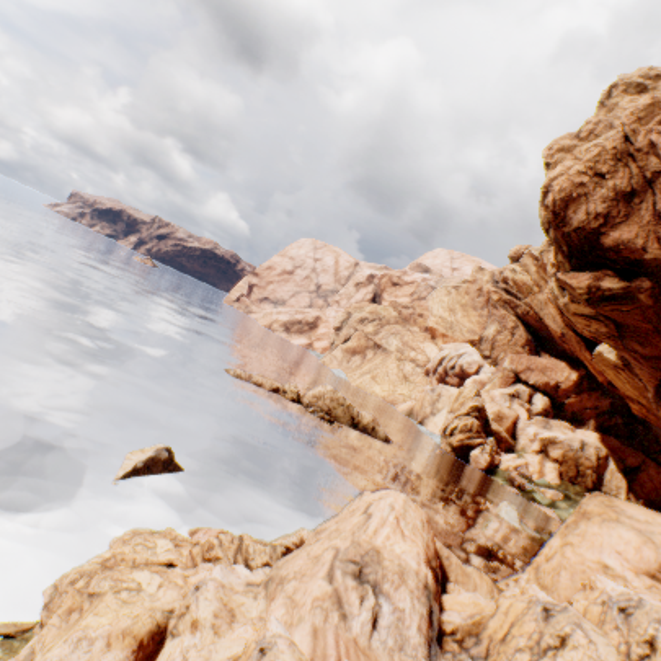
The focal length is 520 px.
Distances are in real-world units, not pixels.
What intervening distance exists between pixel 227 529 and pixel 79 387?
1223 cm

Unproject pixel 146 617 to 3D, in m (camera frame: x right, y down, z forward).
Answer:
(-3.35, 5.05, 10.02)

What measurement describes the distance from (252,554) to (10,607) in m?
5.71

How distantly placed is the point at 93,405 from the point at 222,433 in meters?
7.96

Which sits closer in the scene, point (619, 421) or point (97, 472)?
point (97, 472)

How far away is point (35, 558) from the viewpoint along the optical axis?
46.2 feet

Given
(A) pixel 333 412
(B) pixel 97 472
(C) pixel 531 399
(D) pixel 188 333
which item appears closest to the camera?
(B) pixel 97 472

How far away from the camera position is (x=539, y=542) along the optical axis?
139 feet

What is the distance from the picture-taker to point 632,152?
35307mm

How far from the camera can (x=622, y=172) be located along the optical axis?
35865 millimetres

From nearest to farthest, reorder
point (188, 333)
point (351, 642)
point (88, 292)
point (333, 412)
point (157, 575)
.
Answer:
point (351, 642) < point (157, 575) < point (333, 412) < point (88, 292) < point (188, 333)

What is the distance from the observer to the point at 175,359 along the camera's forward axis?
4407 centimetres

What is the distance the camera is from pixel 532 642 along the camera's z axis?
8965 mm

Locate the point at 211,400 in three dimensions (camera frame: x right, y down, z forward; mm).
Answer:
(-8450, 4657, 37142)

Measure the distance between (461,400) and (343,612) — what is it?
59851 millimetres

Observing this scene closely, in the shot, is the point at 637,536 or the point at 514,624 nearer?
the point at 514,624

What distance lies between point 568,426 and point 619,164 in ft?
138

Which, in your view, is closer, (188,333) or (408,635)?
(408,635)

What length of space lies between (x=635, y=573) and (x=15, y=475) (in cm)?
1697

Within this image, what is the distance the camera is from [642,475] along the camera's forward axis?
6601 centimetres

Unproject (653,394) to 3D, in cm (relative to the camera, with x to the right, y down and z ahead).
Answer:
(2540, 464, 4379)

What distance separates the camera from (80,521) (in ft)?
54.2

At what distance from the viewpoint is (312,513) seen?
86.0ft
